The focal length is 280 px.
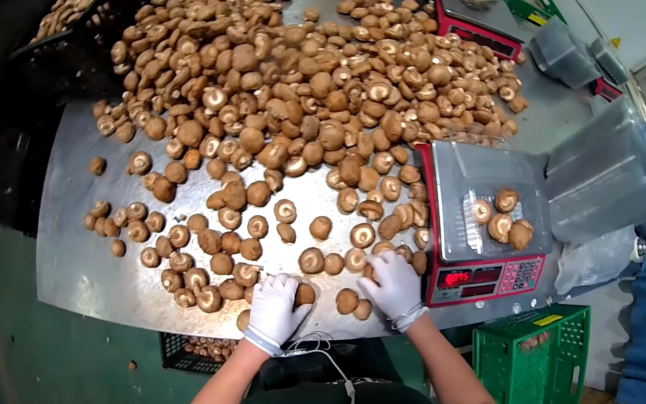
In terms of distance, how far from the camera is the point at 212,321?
480 millimetres

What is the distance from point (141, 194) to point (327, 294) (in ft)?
1.45

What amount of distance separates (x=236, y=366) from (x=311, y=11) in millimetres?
791

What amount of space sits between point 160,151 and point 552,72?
49.37 inches

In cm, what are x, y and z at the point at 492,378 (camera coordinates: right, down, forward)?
(49.9, 53.2, 61.0)

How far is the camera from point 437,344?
0.36 meters

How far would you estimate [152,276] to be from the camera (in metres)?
0.48

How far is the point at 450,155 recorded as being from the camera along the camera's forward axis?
1.532 ft

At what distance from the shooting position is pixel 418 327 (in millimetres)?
389

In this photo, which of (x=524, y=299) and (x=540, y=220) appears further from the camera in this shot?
(x=524, y=299)

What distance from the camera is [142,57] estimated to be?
47.3cm

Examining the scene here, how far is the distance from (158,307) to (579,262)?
92.8 centimetres

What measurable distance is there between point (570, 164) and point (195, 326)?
0.90 metres

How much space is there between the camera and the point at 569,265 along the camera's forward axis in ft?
1.55

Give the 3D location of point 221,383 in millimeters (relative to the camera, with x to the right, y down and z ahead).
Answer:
(-157, 262, 333)

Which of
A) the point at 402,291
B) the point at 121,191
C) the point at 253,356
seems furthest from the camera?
the point at 121,191

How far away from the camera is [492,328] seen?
2.209ft

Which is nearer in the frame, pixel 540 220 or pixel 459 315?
pixel 540 220

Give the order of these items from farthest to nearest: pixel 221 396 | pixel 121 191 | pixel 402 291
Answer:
pixel 121 191, pixel 402 291, pixel 221 396

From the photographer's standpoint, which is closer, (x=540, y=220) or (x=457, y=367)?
(x=457, y=367)

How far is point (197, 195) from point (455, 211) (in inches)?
19.26

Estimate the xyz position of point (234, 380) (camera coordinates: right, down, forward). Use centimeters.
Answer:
(-13.7, 25.8, 34.1)

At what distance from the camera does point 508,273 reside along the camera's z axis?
471 mm
